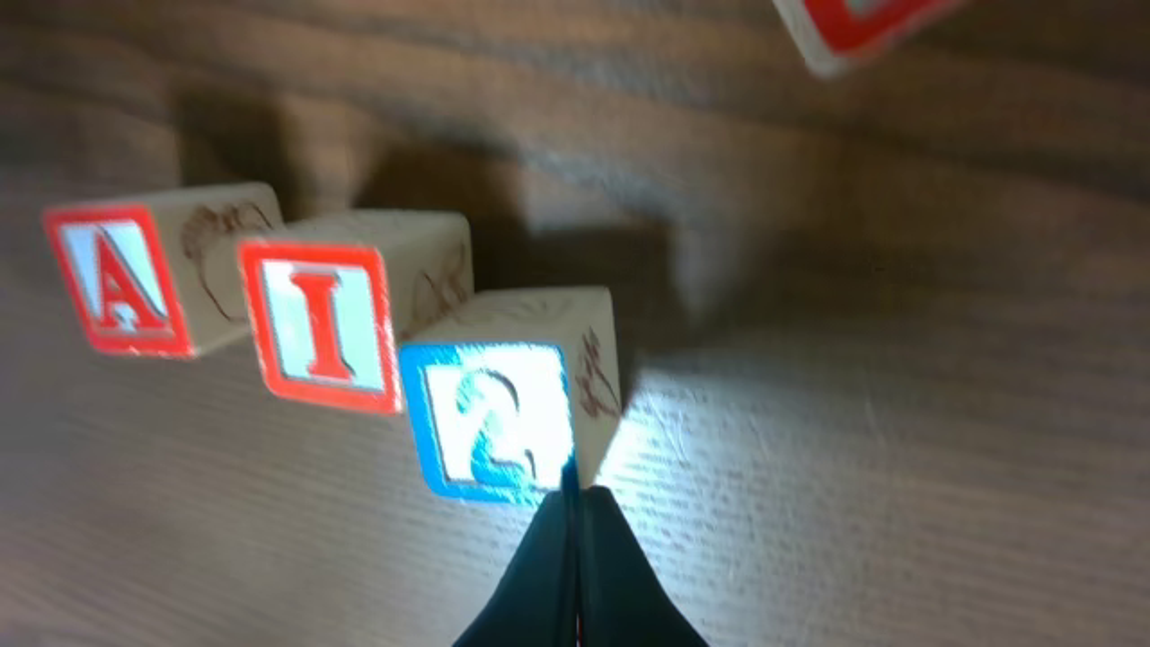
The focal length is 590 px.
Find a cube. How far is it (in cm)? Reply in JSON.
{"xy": [141, 245], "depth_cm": 10.7}
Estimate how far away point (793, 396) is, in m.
0.11
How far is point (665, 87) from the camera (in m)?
0.10
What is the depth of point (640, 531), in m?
0.13
